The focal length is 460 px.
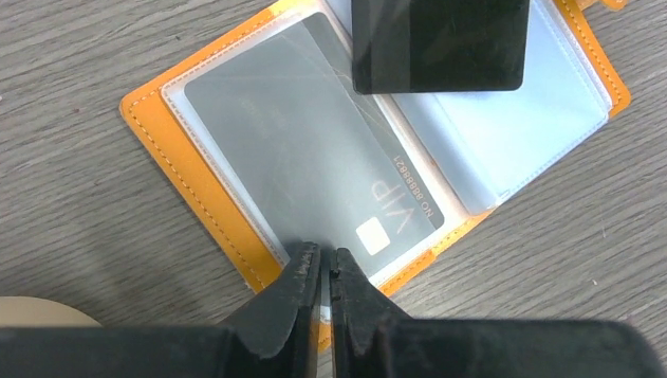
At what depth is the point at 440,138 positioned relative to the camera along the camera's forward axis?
154 mm

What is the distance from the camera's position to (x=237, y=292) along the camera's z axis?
151 millimetres

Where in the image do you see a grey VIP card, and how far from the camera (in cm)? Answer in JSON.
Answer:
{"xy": [306, 148], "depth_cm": 15.1}

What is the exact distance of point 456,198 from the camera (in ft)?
0.532

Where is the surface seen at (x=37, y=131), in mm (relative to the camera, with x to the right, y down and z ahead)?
(-93, -18, 142)

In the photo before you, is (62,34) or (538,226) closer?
(62,34)

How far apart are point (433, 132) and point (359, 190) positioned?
3.1 cm

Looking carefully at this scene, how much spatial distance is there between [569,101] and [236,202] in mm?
122

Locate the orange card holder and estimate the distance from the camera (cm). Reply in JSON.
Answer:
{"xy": [201, 190], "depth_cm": 14.3}

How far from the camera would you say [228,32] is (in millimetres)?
147

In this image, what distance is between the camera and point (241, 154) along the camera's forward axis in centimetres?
14.6

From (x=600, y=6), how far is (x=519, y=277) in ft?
0.370

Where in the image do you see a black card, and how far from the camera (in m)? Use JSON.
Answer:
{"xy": [440, 15], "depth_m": 0.141}

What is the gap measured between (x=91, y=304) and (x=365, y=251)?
0.090 m

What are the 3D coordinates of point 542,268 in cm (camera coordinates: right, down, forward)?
(8.0, 3.1, 17.4)

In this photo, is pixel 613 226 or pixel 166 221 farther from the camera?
pixel 613 226

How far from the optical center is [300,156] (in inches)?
5.92

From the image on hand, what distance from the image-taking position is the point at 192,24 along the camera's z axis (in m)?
0.152

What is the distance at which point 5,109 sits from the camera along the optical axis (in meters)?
0.140
